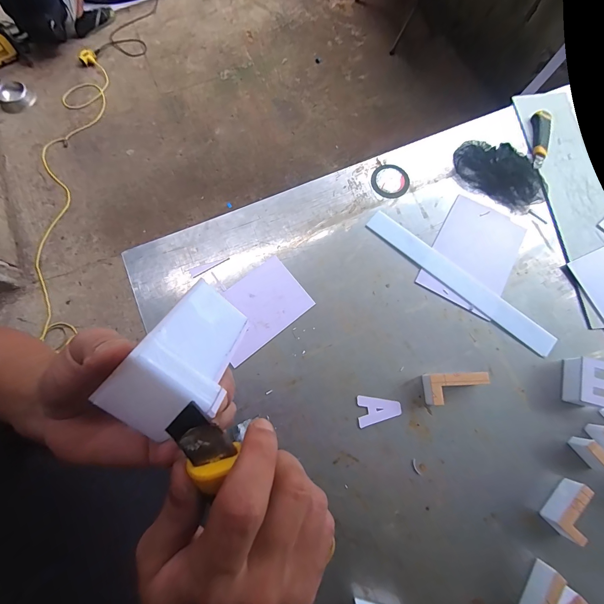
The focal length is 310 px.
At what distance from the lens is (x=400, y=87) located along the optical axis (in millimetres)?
1810

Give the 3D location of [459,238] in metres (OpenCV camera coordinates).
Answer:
(0.356, -0.143, 0.694)

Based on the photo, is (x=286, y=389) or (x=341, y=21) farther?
(x=341, y=21)

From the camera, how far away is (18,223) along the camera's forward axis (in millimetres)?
1570

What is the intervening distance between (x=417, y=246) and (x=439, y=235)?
60 millimetres

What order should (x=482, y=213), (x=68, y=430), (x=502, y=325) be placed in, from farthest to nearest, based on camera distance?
(x=482, y=213) > (x=502, y=325) > (x=68, y=430)

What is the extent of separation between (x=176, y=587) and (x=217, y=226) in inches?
25.23

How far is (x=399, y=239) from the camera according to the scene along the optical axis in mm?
695

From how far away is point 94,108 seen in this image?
1827 millimetres

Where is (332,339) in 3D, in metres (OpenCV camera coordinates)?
(0.063, 0.077, 0.634)

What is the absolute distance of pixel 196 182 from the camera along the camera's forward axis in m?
1.687

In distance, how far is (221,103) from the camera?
1804mm

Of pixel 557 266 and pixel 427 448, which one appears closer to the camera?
pixel 427 448

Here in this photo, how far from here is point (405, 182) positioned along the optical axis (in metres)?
0.735

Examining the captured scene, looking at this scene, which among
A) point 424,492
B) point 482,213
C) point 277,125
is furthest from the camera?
point 277,125

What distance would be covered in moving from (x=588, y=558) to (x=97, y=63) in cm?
297.4

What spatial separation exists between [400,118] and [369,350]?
1.669 metres

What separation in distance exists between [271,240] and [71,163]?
5.652 feet

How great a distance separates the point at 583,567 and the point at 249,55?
2.590 meters

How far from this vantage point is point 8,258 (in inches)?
57.40

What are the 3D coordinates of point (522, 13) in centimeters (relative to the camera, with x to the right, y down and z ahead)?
(107.6, -140.8, 149.9)

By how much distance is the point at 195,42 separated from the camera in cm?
200.3

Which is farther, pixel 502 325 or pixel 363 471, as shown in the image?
pixel 502 325
